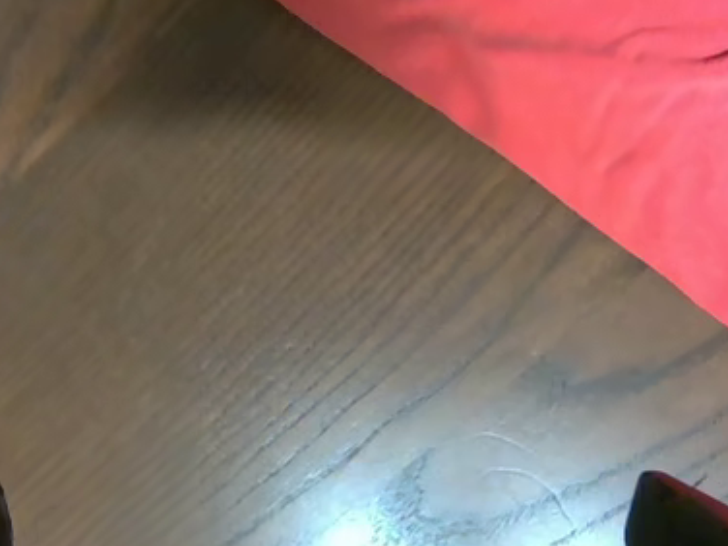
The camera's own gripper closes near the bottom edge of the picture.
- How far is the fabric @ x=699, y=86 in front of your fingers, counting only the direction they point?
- 5.9 in.
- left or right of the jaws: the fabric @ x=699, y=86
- Right.
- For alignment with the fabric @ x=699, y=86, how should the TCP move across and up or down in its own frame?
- Right: 5.1 in, up: 1.9 in.
